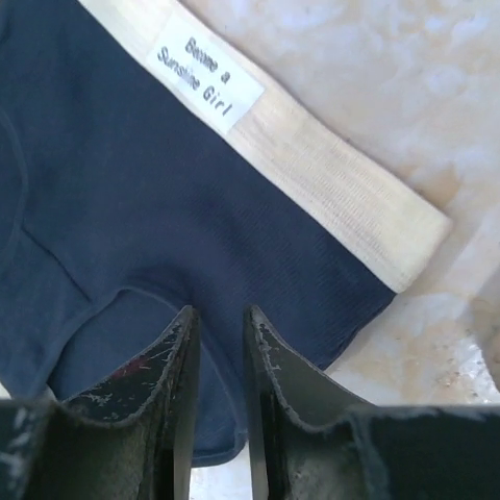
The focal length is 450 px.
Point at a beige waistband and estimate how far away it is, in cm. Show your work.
Position in the image: (388, 226)
Edges: (238, 150), (287, 93)
Apparent size = sqrt((287 - 238)^2 + (150 - 93)^2) = 75 px
Physical size: about 3.5 cm
Distance from the camera = focal length * physical size / apparent size = 450 * 3.5 / 75 = 21.0 cm
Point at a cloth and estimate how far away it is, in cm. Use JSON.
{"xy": [143, 226], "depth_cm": 24.2}
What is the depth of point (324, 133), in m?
0.204
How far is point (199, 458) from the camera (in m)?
0.238
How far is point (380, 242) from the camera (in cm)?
19.7
